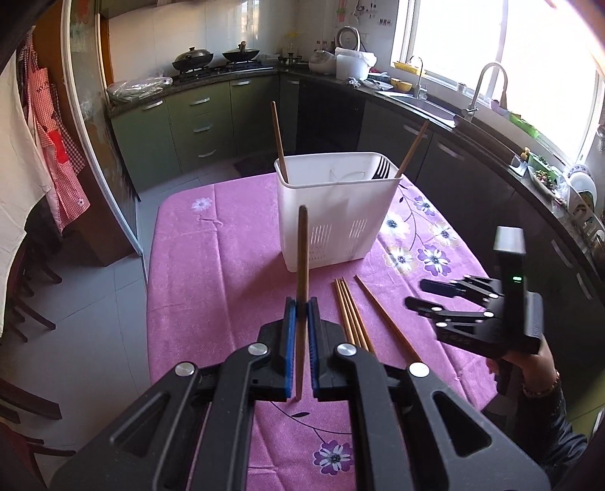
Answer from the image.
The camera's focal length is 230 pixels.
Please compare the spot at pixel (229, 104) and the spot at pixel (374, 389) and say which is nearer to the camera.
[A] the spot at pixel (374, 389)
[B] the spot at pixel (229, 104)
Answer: A
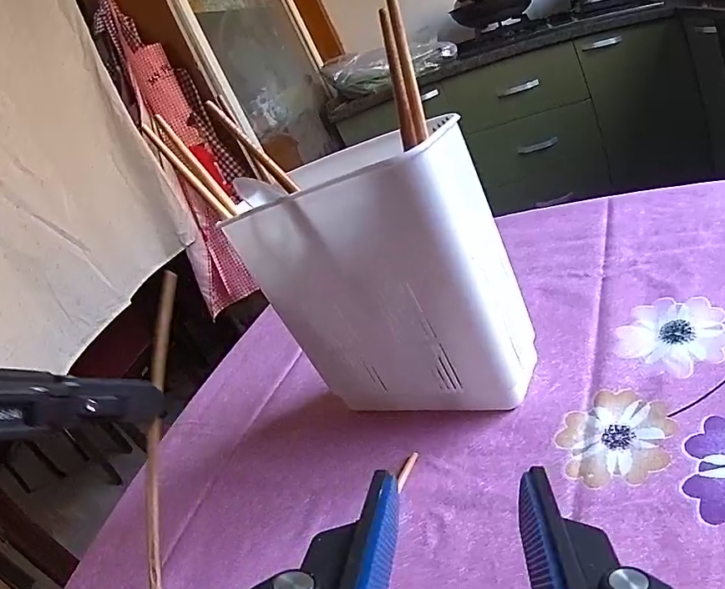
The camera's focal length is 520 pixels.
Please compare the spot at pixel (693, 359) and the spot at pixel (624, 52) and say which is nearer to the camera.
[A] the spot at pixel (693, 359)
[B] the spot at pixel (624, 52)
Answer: A
